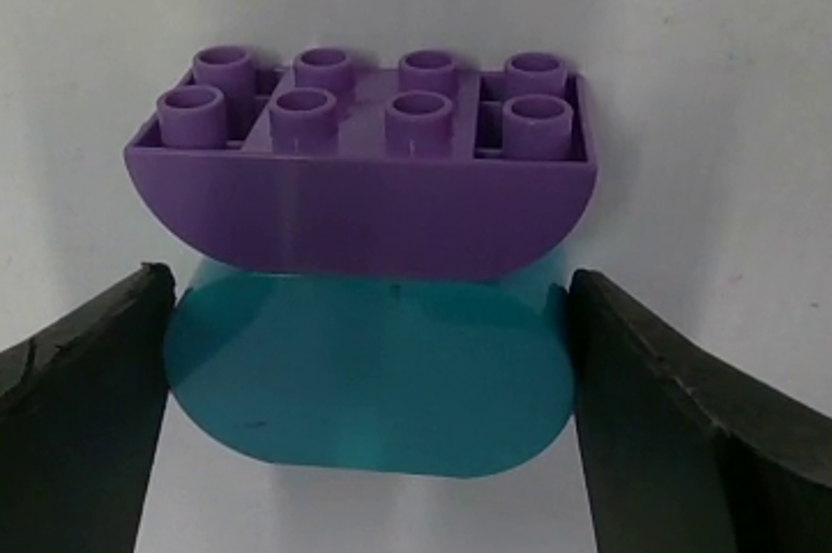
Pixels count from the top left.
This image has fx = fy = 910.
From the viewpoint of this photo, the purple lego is 11.9 cm away.
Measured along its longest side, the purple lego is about 6.3 cm.
